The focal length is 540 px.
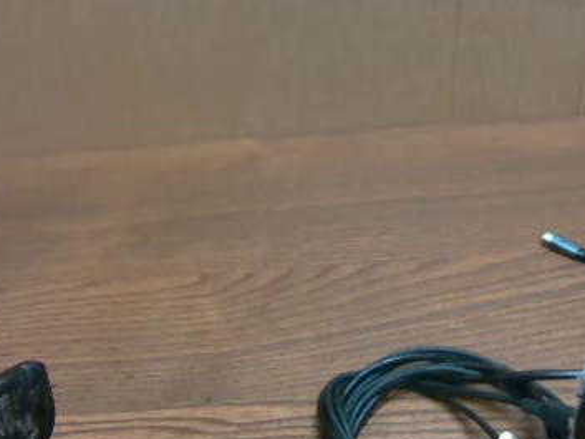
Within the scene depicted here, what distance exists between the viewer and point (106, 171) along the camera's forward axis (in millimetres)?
577

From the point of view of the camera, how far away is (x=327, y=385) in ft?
0.969

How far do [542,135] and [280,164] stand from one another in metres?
0.279

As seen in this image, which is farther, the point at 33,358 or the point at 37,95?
the point at 37,95

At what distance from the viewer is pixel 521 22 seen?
54.7 cm

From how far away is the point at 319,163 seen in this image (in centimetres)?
55.0

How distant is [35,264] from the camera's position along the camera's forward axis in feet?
1.449

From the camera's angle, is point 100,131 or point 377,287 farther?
point 100,131

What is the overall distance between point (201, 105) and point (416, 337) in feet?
1.231

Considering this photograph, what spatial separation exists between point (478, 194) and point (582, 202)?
8.5 cm

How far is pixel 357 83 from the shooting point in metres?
0.581

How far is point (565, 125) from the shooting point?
0.574 m

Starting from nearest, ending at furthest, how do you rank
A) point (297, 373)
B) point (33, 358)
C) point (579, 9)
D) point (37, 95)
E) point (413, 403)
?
point (413, 403) < point (297, 373) < point (33, 358) < point (579, 9) < point (37, 95)

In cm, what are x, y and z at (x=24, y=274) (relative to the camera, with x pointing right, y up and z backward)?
(-20.9, -4.2, -43.2)

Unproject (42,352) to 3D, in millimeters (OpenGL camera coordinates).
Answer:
(-160, -85, -355)

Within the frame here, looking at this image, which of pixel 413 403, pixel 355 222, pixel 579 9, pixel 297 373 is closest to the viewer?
pixel 413 403

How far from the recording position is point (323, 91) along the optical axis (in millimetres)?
586

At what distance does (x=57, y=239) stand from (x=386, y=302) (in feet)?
0.948

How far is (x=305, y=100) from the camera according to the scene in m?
0.592

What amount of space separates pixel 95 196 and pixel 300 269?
0.242 m

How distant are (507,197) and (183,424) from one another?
322 millimetres

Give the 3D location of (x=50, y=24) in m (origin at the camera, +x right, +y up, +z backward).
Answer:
(-0.246, 0.199, -0.554)

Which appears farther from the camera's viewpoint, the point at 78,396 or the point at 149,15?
the point at 149,15
